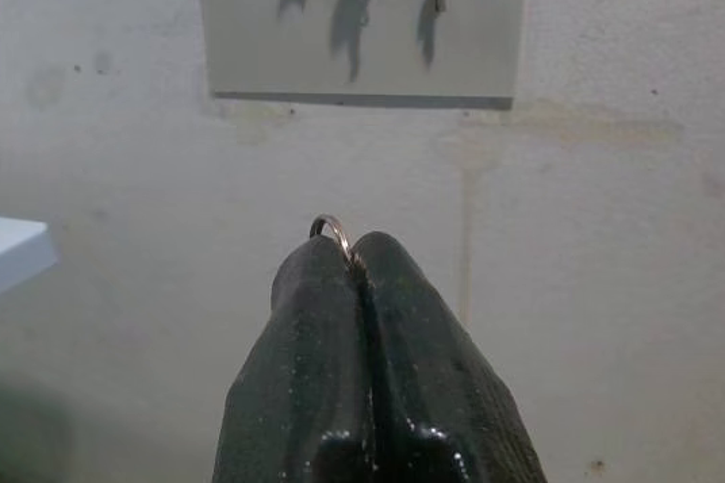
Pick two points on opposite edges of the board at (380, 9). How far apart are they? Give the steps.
True size ≈ 30.0 cm
Endpoints: (200, 9), (522, 9)
Apparent size = 522 - 200 = 322 px
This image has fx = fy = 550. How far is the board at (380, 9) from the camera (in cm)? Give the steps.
Distance from the camera = focal length * true size / apparent size = 550 * 30.0 / 322 = 51.2 cm
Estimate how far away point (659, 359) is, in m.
0.483
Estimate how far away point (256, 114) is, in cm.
56.5
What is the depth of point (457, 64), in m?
0.460
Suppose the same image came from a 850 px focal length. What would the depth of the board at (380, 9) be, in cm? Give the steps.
Distance from the camera = focal length * true size / apparent size = 850 * 30.0 / 322 = 79.2 cm
